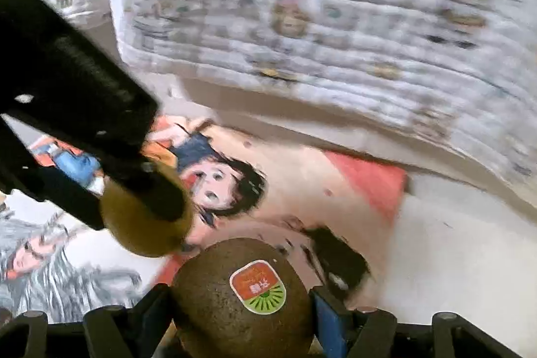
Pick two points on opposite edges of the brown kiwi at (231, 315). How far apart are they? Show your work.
Physical size: about 4.9 cm
Opposite edges: (175, 325), (311, 302)
Apparent size = sqrt((311 - 175)^2 + (325 - 302)^2) = 138 px
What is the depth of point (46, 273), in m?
0.24
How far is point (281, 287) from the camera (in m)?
0.12
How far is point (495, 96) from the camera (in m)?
0.20
